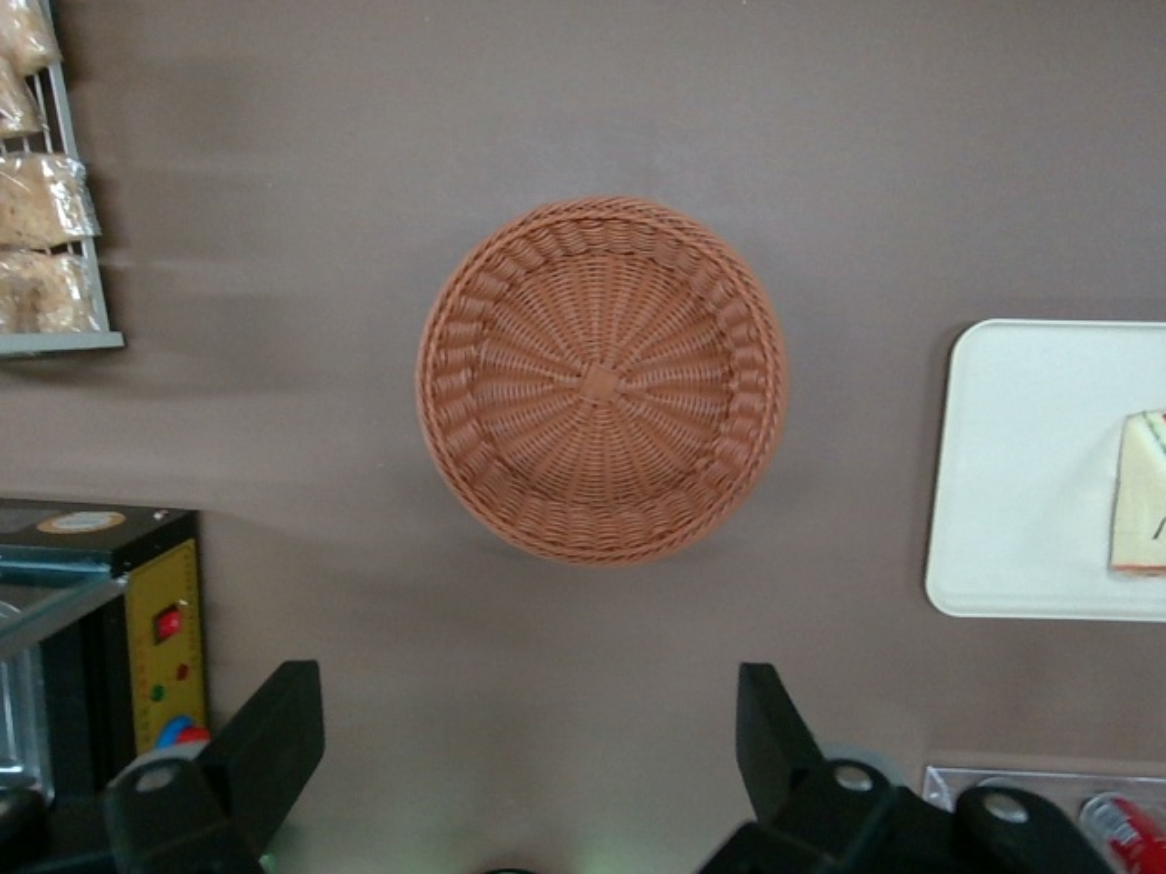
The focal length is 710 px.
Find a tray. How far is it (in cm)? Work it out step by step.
Position in the image: (1021, 474)
Endpoints: (1044, 617), (1051, 321)
Apparent span = sqrt((1051 - 1044)**2 + (617 - 321)**2) = 296 px
Physical span ~ 26.8 cm
Distance from the camera = focal length * physical span / apparent span = 710 * 26.8 / 296 = 64.3 cm
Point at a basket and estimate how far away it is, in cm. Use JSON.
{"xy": [602, 381], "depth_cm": 60.7}
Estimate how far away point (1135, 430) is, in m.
0.607
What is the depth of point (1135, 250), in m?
0.583
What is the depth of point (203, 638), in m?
0.670
